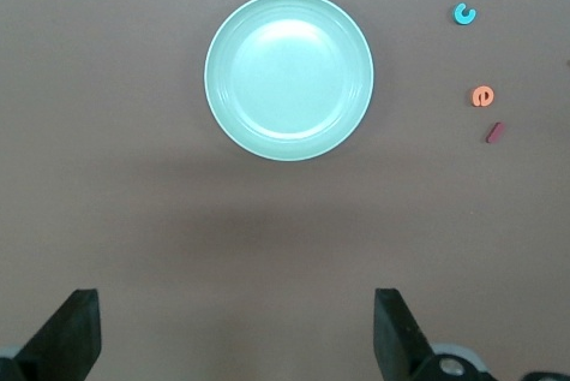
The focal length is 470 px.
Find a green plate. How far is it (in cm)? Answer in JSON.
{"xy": [289, 64], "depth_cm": 55.6}
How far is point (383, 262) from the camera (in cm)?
59.9
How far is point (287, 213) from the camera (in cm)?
59.0
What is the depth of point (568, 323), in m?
0.611
